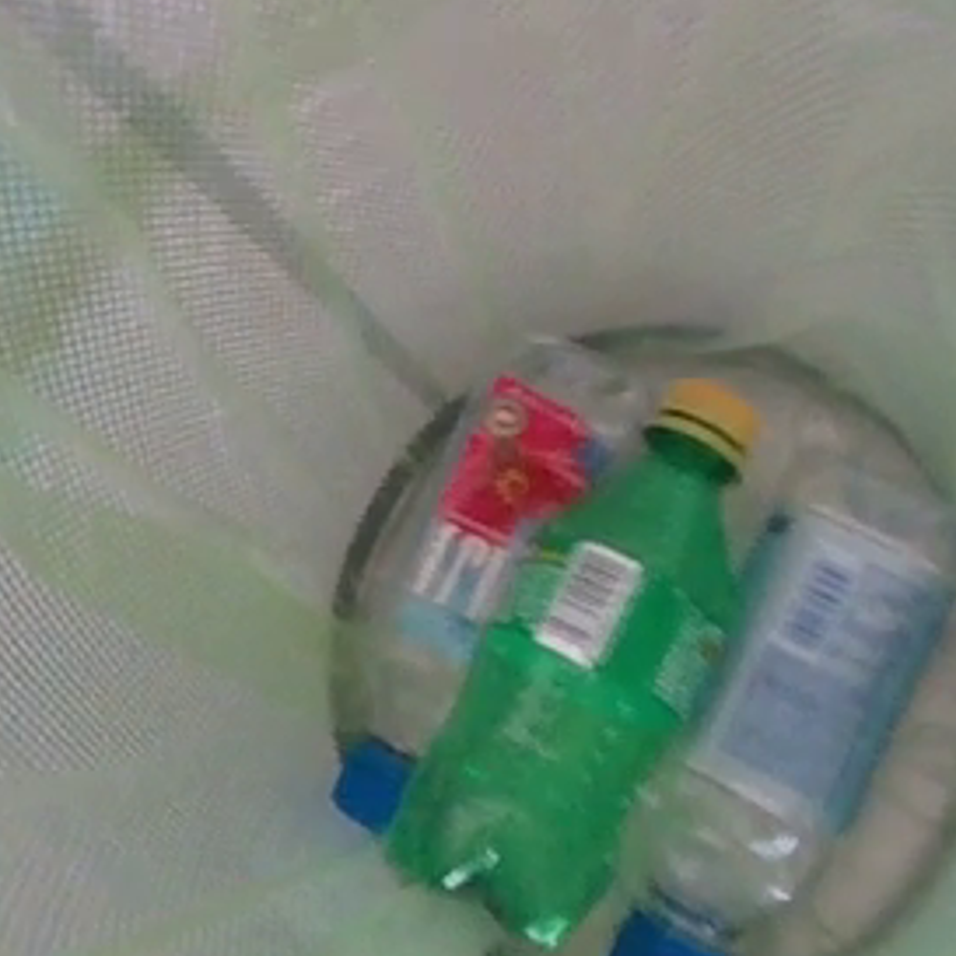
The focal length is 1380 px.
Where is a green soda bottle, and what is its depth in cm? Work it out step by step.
Location: (576, 702)
Endpoints: (476, 898), (714, 422)
Size in pixels = √((714 − 476)² + (898 − 422)²) = 532 px
Physical size ≈ 15.1 cm
Distance = focal length × physical size / size in pixels = 1380 × 15.1 / 532 = 39.2 cm
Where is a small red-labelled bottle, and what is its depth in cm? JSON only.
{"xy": [506, 467], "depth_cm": 42.8}
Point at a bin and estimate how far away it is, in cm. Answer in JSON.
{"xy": [68, 155], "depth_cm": 28.7}
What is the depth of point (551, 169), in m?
0.369
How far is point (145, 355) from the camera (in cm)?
33.9
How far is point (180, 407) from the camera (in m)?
0.361
